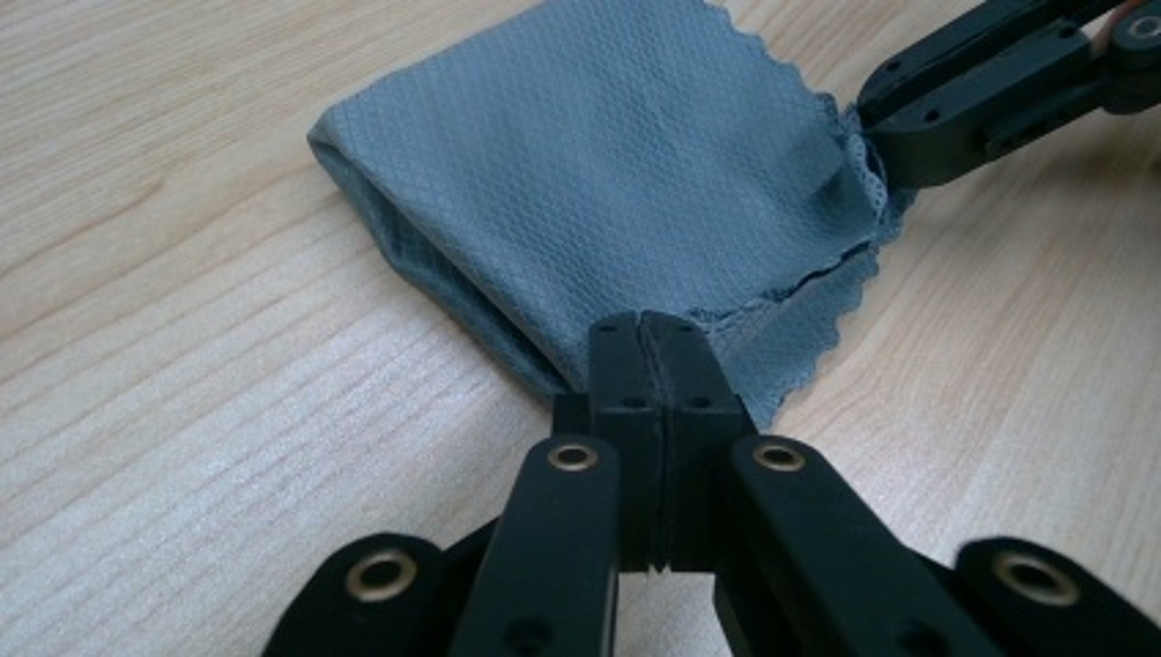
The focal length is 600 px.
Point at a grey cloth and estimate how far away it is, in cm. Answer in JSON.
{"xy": [598, 168], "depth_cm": 13.4}
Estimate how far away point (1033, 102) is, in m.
0.123
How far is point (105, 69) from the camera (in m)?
0.150
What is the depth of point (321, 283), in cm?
12.9
